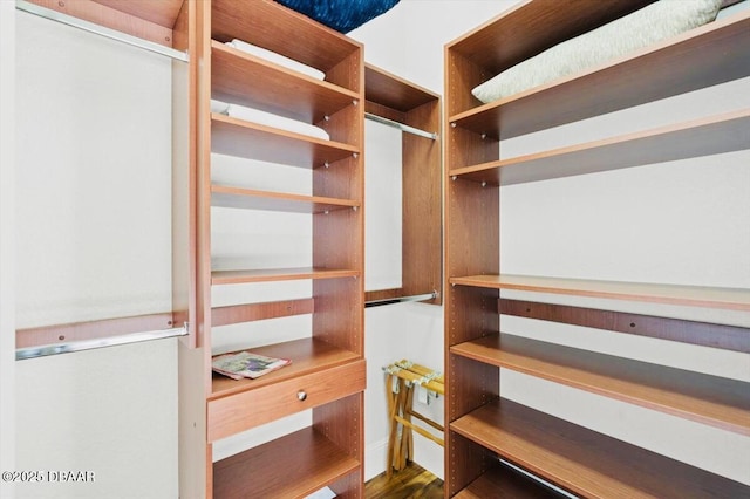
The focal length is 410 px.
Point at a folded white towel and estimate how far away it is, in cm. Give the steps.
Position in the image: (268, 120)
Opposite edges: (211, 104), (329, 136)
Span in the image = √((329 − 211)² + (136 − 104)²) = 122 px
Real span ≈ 35.1 cm
Depth = focal length × real span ÷ span in the image = 410 × 35.1 ÷ 122 = 118.0 cm
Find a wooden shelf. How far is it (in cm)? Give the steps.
Position in the image: (618, 291)
Opposite edges: (449, 279), (749, 300)
Span in the image = √((749 − 449)² + (300 − 279)²) = 301 px
Real span ≈ 75.4 cm
Depth = focal length × real span ÷ span in the image = 410 × 75.4 ÷ 301 = 102.7 cm
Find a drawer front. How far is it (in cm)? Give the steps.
Position in the image: (283, 398)
Opposite edges: (209, 423), (365, 373)
Span in the image = √((365 − 209)² + (423 − 373)²) = 164 px
Real span ≈ 45.5 cm
Depth = focal length × real span ÷ span in the image = 410 × 45.5 ÷ 164 = 113.8 cm
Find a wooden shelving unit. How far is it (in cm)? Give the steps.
Position in the image: (414, 179)
Opposite edges: (402, 79), (425, 301)
Span in the image = √((425 − 402)² + (301 − 79)²) = 223 px
Real span ≈ 100.5 cm
Depth = focal length × real span ÷ span in the image = 410 × 100.5 ÷ 223 = 184.8 cm
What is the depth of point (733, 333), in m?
1.07
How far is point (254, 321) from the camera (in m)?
1.43
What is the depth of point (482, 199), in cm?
152.6
